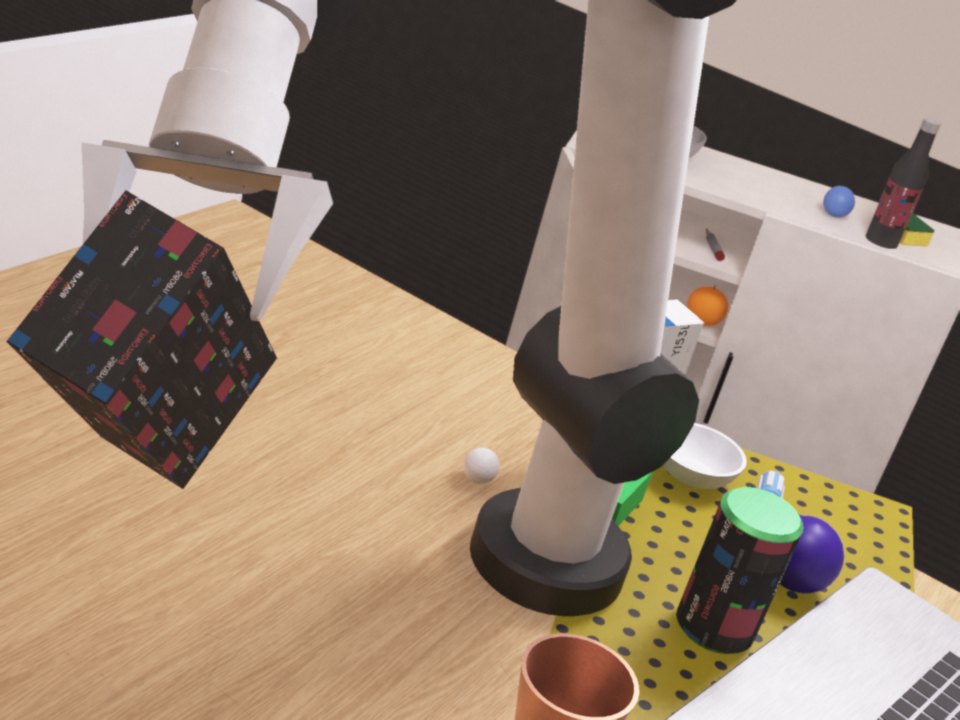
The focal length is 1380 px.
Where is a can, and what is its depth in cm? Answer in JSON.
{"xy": [738, 570], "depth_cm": 105.0}
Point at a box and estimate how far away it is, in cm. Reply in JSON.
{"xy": [149, 338], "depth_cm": 70.7}
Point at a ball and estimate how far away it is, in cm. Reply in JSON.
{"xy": [481, 465], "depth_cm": 119.9}
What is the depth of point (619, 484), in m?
1.070
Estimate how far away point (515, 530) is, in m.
1.104
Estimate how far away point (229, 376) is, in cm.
82.6
